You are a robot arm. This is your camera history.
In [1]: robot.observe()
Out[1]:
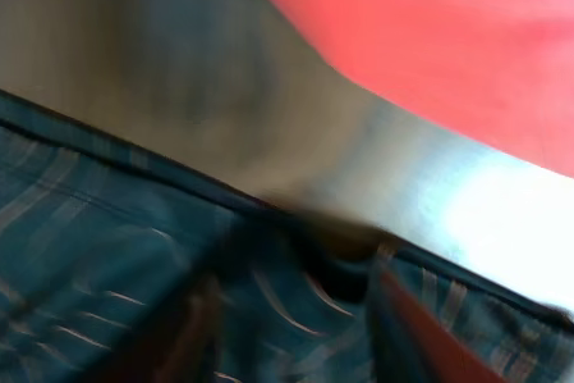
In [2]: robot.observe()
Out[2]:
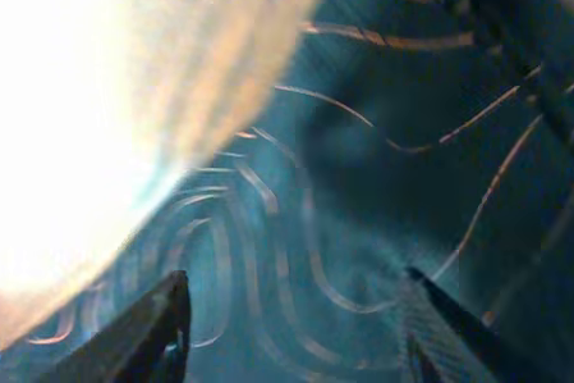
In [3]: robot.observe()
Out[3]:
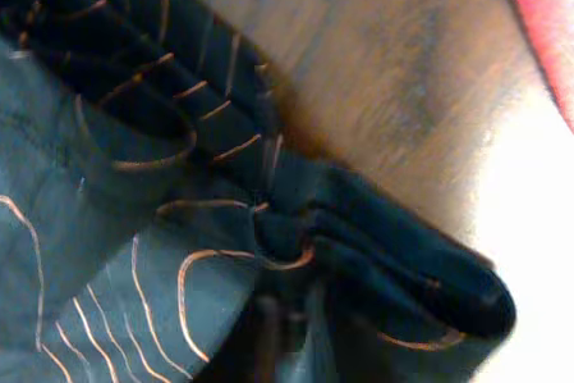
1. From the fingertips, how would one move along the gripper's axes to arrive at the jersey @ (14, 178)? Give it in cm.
Left 5.7 centimeters, up 3.0 centimeters, forward 0.3 centimeters
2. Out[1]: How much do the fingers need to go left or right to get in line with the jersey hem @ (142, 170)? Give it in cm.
Left 5.7 centimeters
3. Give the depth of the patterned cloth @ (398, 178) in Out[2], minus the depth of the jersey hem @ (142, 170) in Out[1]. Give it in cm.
-3.4 centimeters
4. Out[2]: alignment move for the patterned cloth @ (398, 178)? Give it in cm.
Right 3.2 centimeters, up 1.2 centimeters
